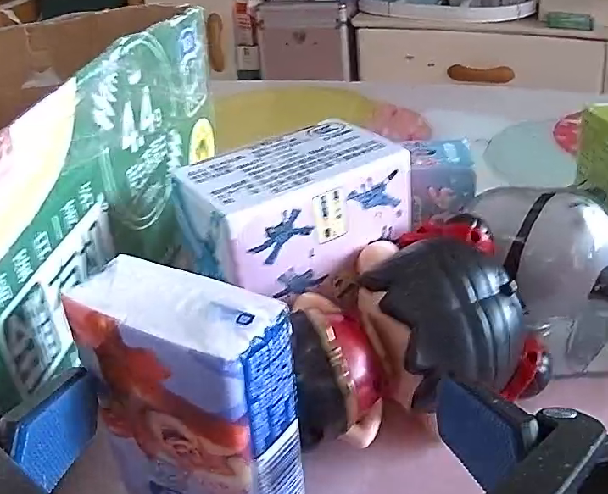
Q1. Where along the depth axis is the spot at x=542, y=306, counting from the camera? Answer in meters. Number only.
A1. 0.198

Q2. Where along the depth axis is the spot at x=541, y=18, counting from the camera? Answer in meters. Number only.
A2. 1.199

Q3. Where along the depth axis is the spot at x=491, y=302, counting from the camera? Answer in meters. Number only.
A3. 0.168

